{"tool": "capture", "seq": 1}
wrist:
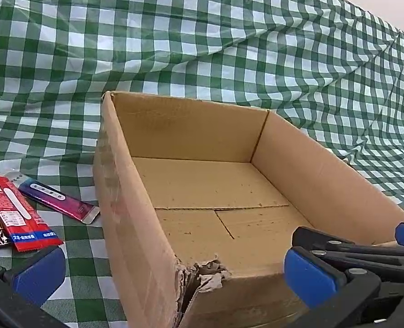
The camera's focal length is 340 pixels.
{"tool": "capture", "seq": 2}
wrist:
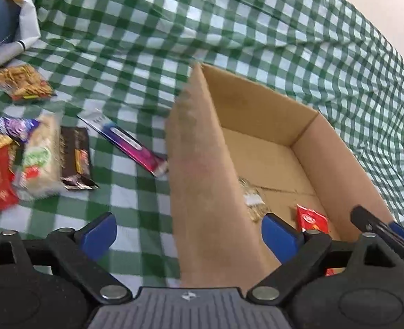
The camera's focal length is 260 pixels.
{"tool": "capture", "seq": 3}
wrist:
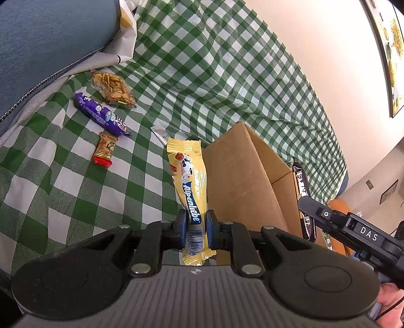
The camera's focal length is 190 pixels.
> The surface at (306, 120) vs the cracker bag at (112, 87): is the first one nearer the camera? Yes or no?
no
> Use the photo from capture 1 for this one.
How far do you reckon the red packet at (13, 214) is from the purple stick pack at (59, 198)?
0.079 meters
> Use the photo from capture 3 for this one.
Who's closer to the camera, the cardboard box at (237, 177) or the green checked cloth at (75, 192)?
the green checked cloth
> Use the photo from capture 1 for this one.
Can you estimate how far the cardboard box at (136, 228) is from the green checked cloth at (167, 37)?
0.554 meters
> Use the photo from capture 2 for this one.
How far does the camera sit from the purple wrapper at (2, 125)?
0.243 meters
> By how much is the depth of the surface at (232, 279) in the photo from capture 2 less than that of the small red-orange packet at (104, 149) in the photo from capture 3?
0.054 meters
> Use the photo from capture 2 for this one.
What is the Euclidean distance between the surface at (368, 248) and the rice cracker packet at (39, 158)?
0.292 meters
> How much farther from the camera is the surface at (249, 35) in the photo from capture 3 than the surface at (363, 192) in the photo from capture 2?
0.153 meters
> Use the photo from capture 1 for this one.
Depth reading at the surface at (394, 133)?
1.072 meters
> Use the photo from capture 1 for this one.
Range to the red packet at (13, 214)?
0.328 meters
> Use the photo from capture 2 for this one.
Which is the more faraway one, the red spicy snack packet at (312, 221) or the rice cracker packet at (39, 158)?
the red spicy snack packet
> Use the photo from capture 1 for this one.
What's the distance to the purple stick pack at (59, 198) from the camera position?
0.402 meters
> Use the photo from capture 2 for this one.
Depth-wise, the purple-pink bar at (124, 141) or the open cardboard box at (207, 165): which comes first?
the open cardboard box
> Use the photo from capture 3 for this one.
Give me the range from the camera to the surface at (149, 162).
0.313 meters
